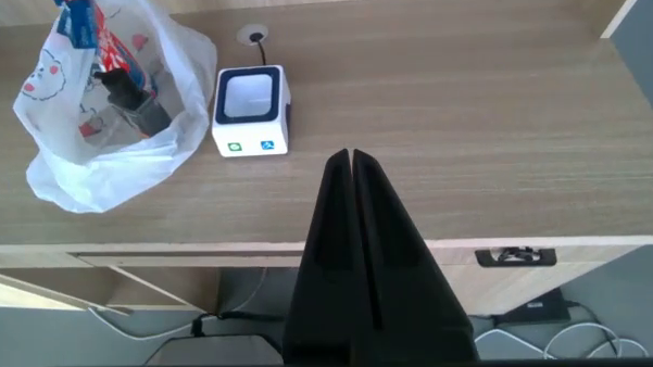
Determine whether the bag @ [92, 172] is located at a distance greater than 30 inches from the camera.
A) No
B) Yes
A)
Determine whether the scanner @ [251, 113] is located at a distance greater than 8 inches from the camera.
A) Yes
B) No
A)
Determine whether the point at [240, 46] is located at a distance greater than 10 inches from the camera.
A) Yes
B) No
A)
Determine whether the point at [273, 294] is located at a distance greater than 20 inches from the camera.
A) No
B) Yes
B)
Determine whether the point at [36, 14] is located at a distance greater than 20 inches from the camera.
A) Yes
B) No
A)
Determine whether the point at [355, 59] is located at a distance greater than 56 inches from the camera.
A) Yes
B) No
B)
